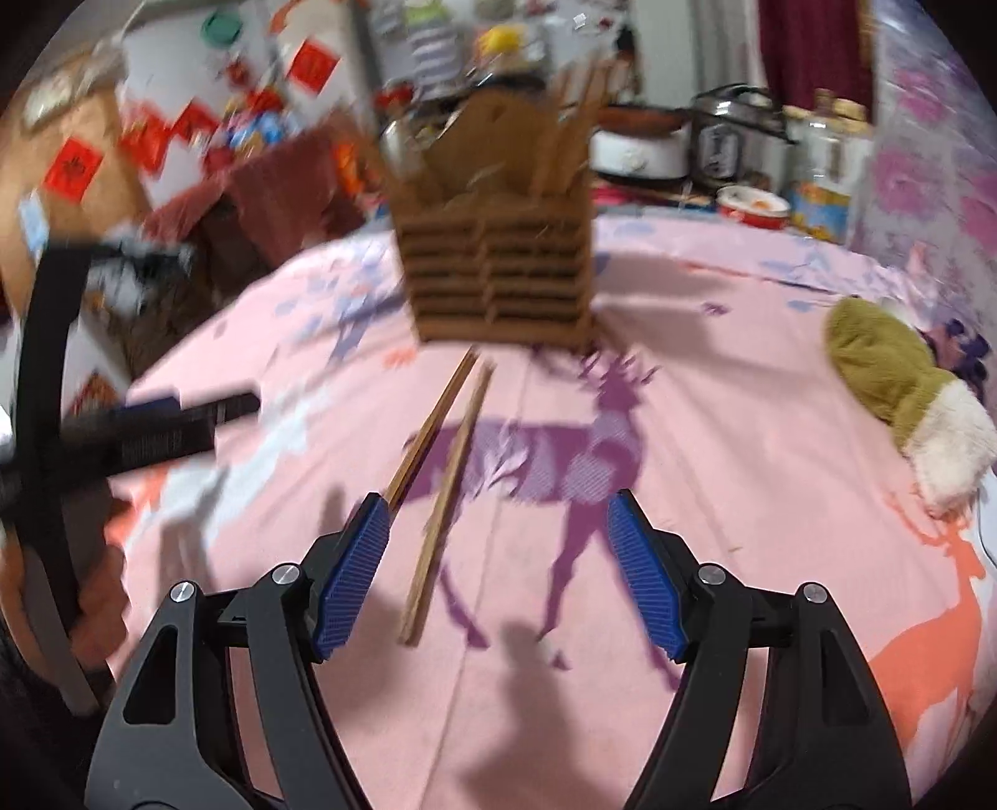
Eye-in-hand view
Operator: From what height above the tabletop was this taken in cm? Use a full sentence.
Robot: The lens's height over the tabletop is 16 cm.
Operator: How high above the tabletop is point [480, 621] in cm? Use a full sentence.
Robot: Measured up from the tabletop, point [480, 621] is at 0 cm.
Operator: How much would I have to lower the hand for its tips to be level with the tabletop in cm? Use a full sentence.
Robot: The fingertips are 5 cm off the tabletop.
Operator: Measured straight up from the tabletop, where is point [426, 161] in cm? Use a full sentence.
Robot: Point [426, 161] is 14 cm above the tabletop.
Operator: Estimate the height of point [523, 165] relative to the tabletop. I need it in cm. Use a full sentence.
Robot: Measured up from the tabletop, point [523, 165] is at 13 cm.
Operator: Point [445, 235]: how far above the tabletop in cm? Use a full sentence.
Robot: Point [445, 235] is 9 cm above the tabletop.
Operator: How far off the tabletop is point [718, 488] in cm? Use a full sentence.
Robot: Measured up from the tabletop, point [718, 488] is at 0 cm.
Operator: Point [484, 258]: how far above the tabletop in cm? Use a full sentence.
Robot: Measured up from the tabletop, point [484, 258] is at 7 cm.
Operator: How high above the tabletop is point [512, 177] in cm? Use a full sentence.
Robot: Measured up from the tabletop, point [512, 177] is at 12 cm.
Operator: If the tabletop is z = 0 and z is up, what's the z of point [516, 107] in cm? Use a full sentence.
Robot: Point [516, 107] is 17 cm above the tabletop.
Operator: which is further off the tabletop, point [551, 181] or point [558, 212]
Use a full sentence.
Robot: Of point [551, 181] and point [558, 212], point [551, 181] is higher.
